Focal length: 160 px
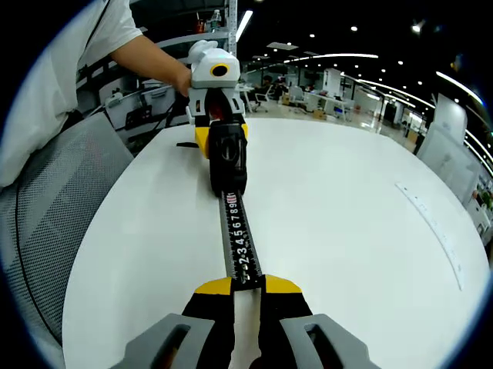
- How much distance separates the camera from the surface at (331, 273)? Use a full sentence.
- The surface at (331, 273) is at a depth of 4.8 inches.
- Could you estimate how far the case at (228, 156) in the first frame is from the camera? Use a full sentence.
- The camera sees the case at (228, 156) in the first frame at a depth of 7.6 inches.
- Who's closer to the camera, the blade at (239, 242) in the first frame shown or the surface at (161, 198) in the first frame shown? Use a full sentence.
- Between the surface at (161, 198) in the first frame shown and the blade at (239, 242) in the first frame shown, the nearer to the camera turns out to be the blade at (239, 242) in the first frame shown.
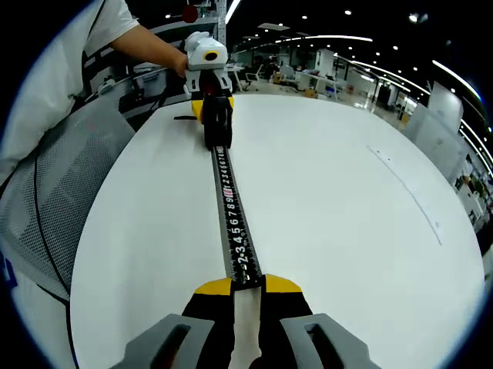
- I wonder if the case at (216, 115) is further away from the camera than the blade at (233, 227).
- Yes
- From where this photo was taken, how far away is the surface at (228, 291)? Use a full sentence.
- The camera is separated from the surface at (228, 291) by 3.2 inches.
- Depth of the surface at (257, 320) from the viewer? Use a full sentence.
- Seen from the camera, the surface at (257, 320) lies at a depth of 4.0 inches.
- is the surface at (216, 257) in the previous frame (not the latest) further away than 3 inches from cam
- Yes
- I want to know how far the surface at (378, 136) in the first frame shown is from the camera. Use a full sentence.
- The surface at (378, 136) in the first frame shown sits 22.2 inches from the camera.
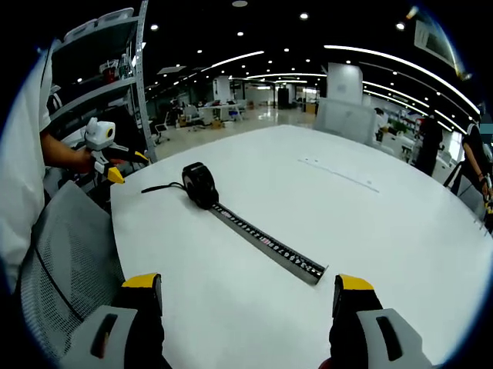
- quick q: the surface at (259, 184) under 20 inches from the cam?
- Yes
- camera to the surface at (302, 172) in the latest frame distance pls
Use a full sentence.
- Looking through the camera, the surface at (302, 172) in the latest frame is about 16.7 inches away.
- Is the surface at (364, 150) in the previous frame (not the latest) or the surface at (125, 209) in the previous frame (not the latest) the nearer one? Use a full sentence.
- Between the surface at (364, 150) in the previous frame (not the latest) and the surface at (125, 209) in the previous frame (not the latest), the lens is nearest to the surface at (125, 209) in the previous frame (not the latest).
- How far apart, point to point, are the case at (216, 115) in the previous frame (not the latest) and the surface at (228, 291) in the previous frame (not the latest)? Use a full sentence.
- The distance from the case at (216, 115) in the previous frame (not the latest) to the surface at (228, 291) in the previous frame (not the latest) is 9.5 inches.
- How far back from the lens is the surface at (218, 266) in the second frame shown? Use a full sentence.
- The depth of the surface at (218, 266) in the second frame shown is 5.2 inches.
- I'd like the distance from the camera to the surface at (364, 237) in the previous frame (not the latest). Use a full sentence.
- The camera is separated from the surface at (364, 237) in the previous frame (not the latest) by 5.8 inches.
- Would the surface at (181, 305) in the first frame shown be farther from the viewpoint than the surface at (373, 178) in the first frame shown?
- No
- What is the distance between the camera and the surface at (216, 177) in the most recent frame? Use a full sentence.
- The surface at (216, 177) in the most recent frame lies at roughly 17.7 inches from the camera.
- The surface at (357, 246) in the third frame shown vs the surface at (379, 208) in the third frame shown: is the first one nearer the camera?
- Yes
